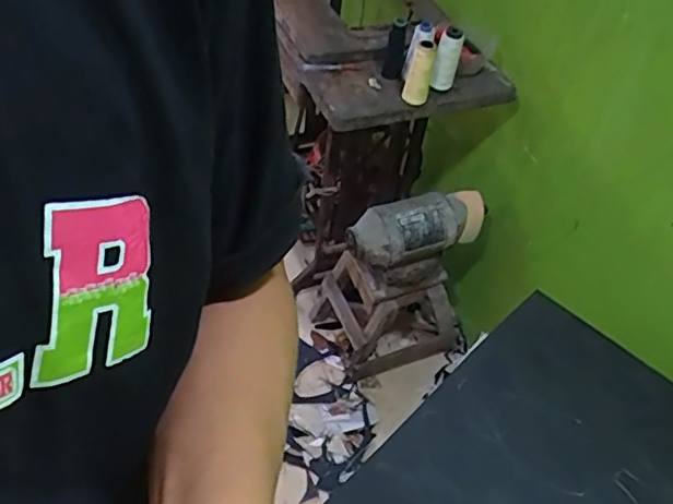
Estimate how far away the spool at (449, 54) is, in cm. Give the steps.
Opposite edges: (455, 26), (438, 91)
Physical span ≈ 13.1 cm
Apparent span = √((455 − 438)² + (91 − 26)²) = 67 px
Focal length ≈ 630 px
Distance = focal length × physical span / apparent span = 630 × 13.1 / 67 = 123.2 cm
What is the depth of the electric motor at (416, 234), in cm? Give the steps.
Opposite edges: (348, 244), (485, 210)
Physical span ≈ 29.8 cm
Apparent span = √((485 − 348)² + (244 − 210)²) = 141 px
Distance = focal length × physical span / apparent span = 630 × 29.8 / 141 = 133.1 cm
